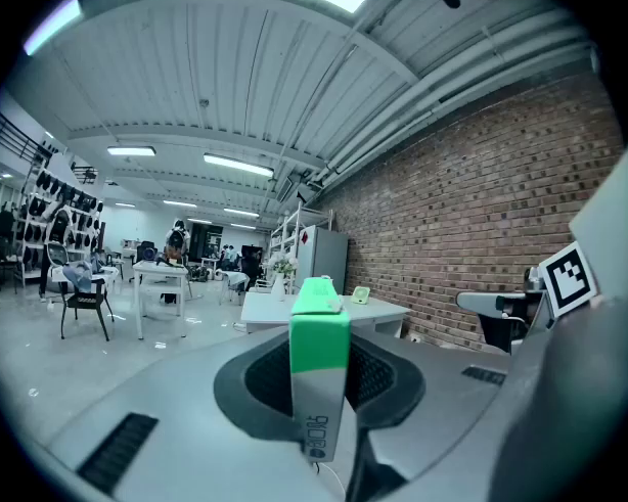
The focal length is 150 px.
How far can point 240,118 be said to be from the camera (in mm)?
1634

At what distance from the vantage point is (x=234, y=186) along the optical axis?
3.640 m

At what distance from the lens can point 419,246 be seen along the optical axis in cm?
123.6

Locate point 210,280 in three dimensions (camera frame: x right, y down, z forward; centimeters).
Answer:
(-368.7, 107.4, 485.5)

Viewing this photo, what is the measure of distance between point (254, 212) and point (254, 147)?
271.5cm

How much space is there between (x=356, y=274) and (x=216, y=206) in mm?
4740

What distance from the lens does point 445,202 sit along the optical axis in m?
1.030

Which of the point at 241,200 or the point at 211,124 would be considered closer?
the point at 211,124

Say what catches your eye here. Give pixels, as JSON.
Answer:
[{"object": "box", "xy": [321, 368]}]

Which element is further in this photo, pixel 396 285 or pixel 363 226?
pixel 363 226

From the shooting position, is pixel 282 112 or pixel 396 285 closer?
pixel 396 285

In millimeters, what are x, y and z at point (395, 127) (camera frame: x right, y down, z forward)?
(850, -1286, 1231)

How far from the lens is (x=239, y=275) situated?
2874 millimetres

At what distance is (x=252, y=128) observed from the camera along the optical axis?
6.078ft

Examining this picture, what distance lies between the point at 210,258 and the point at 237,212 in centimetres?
179.0

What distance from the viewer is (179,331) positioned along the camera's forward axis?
4.721ft

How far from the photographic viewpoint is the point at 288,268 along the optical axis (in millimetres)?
1081

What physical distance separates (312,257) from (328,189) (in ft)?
5.583
